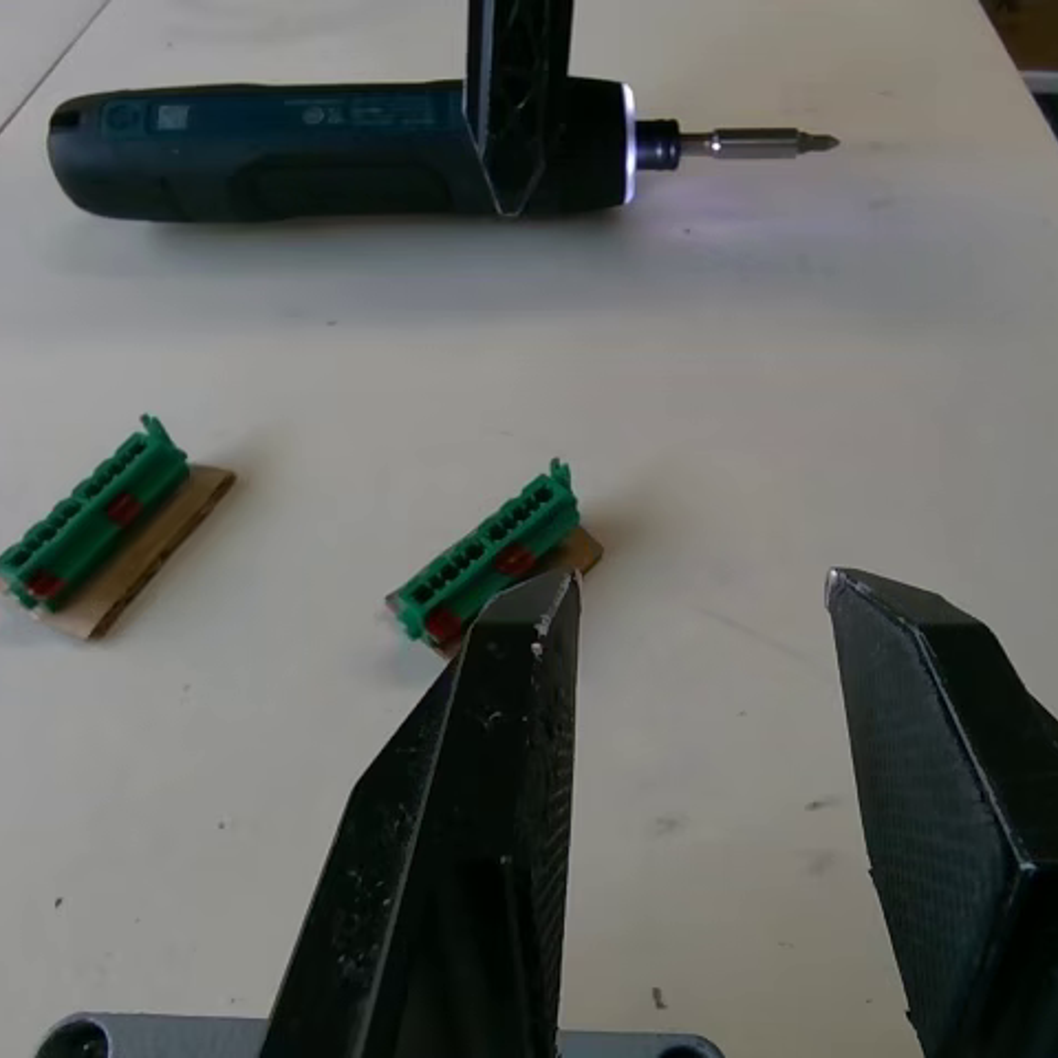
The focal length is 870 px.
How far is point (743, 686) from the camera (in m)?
0.183
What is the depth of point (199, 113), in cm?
24.6
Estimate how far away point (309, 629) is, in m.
0.191
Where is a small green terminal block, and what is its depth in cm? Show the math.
Location: (62, 549)
Endpoints: (15, 594), (170, 444)
Size in the image = sqrt((170 - 15)^2 + (594 - 444)^2) = 216 px
Physical size ≈ 4.6 cm
Depth = focal length * physical size / size in the image = 870 * 4.6 / 216 = 18.5 cm
